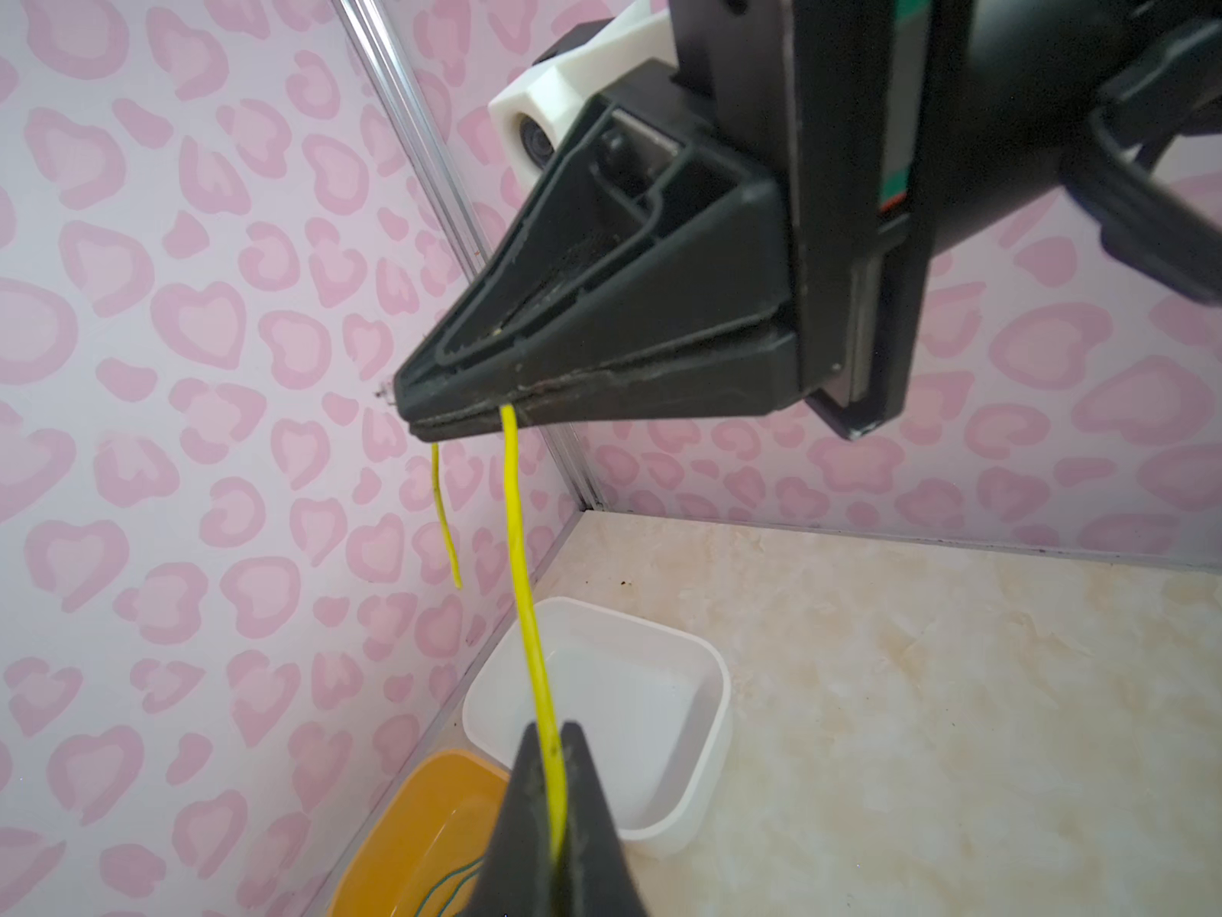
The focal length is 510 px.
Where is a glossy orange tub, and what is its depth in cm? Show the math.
Pixel: (429, 835)
Opposite edges: (380, 820), (455, 870)
Apparent span = sqrt((455 - 380)^2 + (870 - 820)^2) = 90 px
Actual span: about 8.1 cm
Distance = focal length * actual span / apparent span = 510 * 8.1 / 90 = 45.9 cm
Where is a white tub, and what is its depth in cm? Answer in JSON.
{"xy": [638, 679], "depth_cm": 52.1}
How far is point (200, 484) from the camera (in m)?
0.452
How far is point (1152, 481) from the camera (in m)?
0.429
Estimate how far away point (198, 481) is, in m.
0.451
